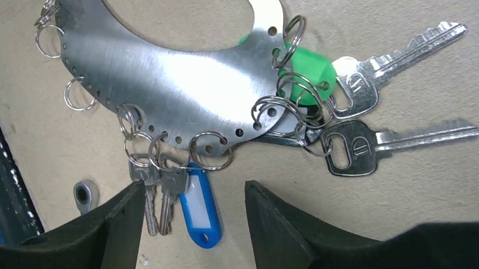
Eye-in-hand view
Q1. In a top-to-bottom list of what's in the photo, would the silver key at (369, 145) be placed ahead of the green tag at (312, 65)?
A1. no

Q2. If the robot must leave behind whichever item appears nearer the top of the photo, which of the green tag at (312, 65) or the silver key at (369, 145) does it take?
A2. the silver key

